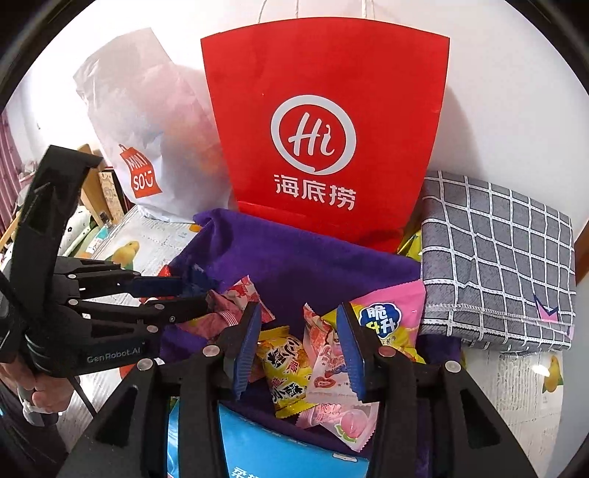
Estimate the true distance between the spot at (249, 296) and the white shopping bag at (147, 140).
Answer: 23.2 centimetres.
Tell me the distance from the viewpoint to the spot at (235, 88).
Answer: 17.4 centimetres.
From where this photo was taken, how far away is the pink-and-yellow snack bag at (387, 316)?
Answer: 18.3 centimetres.
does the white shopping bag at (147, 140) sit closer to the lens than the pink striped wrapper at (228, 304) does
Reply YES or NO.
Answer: NO.
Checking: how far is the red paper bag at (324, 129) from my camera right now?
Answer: 18.3 centimetres.
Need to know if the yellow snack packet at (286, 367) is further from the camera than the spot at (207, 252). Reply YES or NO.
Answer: NO.
